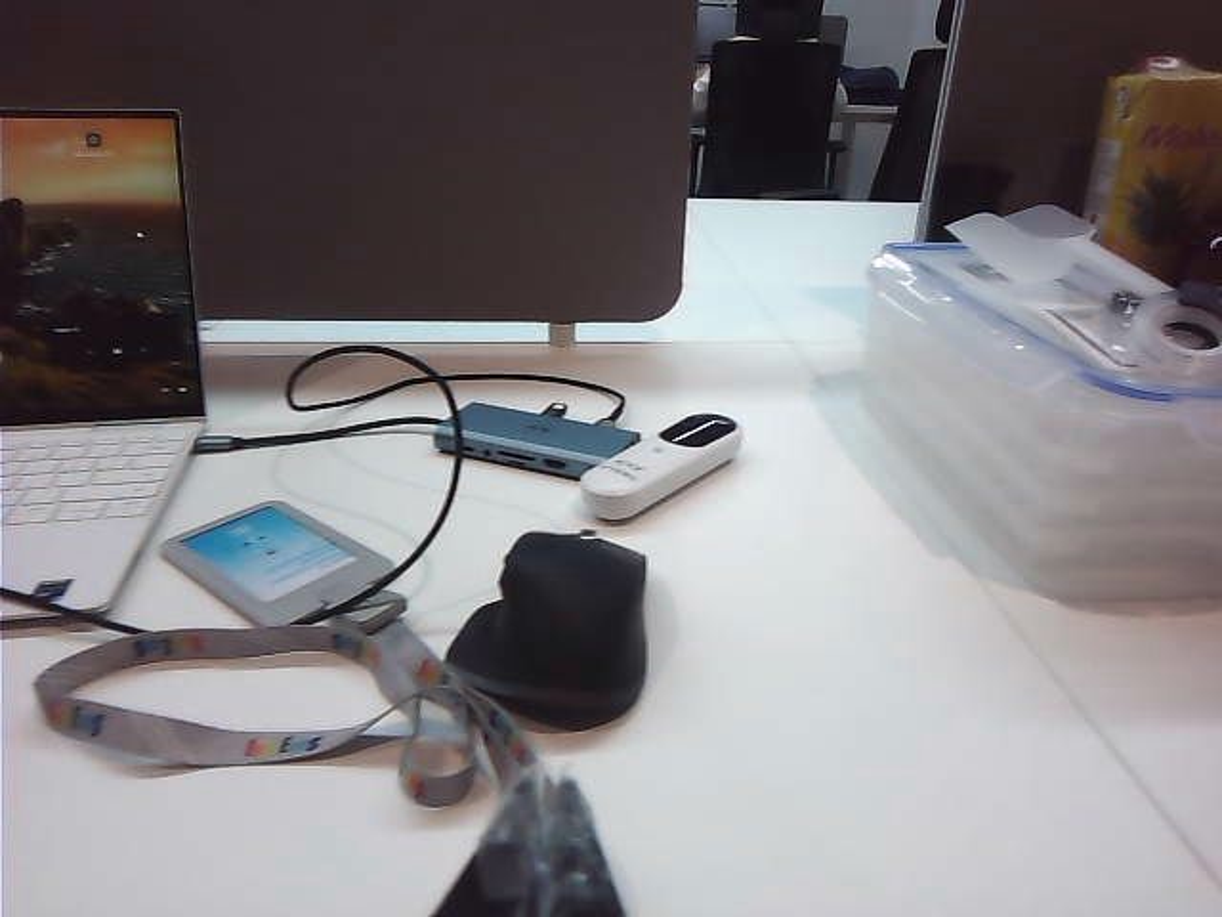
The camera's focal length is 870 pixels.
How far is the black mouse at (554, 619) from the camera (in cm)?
35.5
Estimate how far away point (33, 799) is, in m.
0.297
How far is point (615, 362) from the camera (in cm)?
71.3
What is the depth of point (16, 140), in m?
0.534
